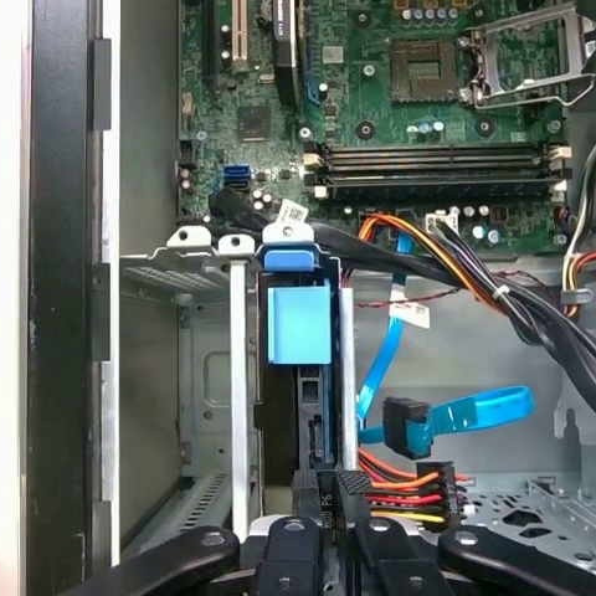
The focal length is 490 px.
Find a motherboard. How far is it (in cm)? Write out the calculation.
Pixel: (333, 108)
Edges: (180, 129), (565, 129)
Span in the image = 565 − 180 = 385 px
Real span ≈ 24.4 cm
Depth = focal length × real span / span in the image = 490 × 24.4 / 385 = 31.1 cm
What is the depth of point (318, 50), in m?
0.318
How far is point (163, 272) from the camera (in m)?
0.224
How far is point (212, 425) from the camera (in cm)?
32.0
